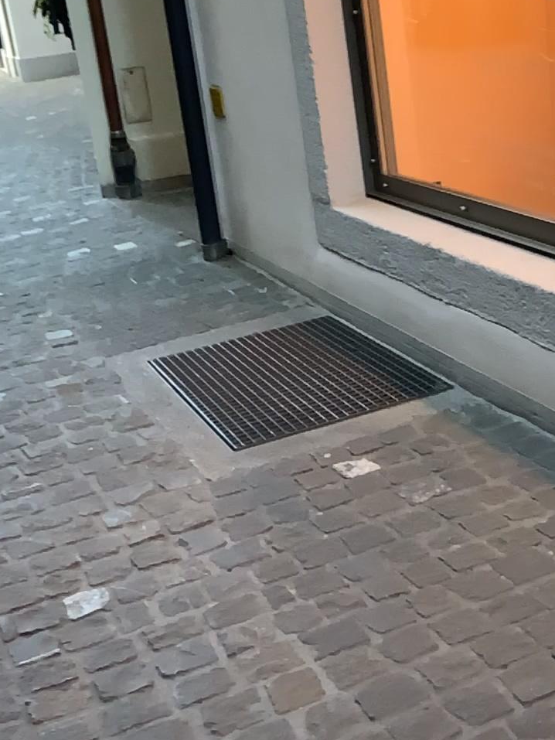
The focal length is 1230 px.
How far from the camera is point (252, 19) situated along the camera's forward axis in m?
4.24

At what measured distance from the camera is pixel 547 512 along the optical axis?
260cm

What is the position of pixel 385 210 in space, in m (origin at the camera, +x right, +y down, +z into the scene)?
(0.32, -0.47, 3.61)

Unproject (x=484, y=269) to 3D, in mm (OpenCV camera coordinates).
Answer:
(522, -254, 3093)

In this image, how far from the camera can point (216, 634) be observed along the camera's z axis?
7.73 ft

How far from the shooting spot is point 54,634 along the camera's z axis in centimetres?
244

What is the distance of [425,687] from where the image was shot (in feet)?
6.83

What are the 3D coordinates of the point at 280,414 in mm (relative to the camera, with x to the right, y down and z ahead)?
(10, 119, 3399)

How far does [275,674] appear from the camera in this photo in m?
2.19

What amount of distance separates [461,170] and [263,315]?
854mm

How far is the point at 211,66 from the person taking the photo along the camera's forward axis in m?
4.70

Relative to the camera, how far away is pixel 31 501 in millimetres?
3076

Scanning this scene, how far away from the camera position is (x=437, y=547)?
2.54m
